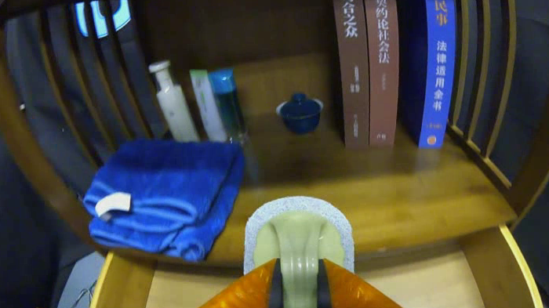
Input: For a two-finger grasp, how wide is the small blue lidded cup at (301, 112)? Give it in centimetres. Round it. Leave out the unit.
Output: 8
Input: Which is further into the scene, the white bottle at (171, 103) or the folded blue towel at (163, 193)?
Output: white bottle
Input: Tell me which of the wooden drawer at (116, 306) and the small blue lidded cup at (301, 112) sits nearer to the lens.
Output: wooden drawer
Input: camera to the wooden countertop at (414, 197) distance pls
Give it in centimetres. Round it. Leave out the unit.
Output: 29
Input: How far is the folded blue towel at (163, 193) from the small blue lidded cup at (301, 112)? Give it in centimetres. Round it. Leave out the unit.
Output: 26
